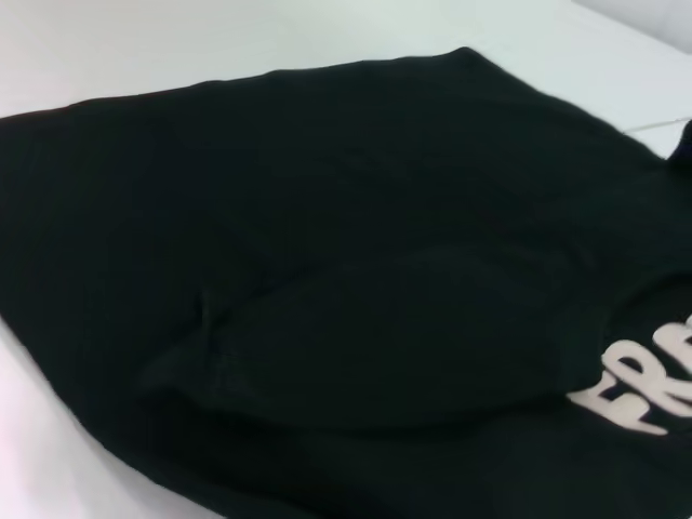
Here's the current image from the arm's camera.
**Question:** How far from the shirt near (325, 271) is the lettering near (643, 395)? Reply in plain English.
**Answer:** The Euclidean distance from the lettering near (643, 395) to the shirt near (325, 271) measures 16.8cm.

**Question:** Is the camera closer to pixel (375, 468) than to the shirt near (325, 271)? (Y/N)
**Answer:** Y

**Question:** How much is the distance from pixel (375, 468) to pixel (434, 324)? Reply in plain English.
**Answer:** The 3D distance between pixel (375, 468) and pixel (434, 324) comes to 9.2cm.

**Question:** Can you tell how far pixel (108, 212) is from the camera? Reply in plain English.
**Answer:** In camera coordinates, pixel (108, 212) has a depth of 35.4cm.

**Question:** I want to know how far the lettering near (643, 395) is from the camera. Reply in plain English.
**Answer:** The lettering near (643, 395) is at a depth of 32.3cm.

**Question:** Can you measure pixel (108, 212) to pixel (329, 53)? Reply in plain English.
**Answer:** The estimated distance from pixel (329, 53) to pixel (108, 212) is 32.2cm.

